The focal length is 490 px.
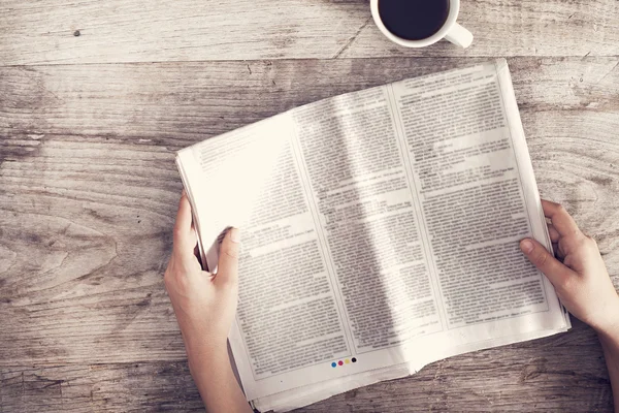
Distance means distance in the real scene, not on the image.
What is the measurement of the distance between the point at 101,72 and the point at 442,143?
1.53 ft

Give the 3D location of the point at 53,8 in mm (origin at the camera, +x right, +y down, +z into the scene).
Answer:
(-346, -267, 658)

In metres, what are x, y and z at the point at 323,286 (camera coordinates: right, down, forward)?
(0.02, 0.11, 0.66)

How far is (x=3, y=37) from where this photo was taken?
2.19 ft

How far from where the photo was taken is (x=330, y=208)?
0.64 meters

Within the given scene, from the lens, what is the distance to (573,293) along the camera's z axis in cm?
61

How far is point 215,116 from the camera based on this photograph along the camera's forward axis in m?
0.65

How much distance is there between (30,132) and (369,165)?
18.5 inches

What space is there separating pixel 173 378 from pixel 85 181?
30cm

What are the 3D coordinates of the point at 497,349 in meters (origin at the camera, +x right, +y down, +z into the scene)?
(0.26, 0.20, 0.67)

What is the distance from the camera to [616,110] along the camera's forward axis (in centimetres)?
65

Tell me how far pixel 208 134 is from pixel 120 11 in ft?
0.66

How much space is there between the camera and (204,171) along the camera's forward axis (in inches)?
24.5

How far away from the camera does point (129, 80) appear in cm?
66

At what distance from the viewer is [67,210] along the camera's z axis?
0.68 m

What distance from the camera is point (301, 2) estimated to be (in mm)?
638

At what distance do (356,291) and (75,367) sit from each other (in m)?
0.42

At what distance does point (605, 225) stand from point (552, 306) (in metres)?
0.13
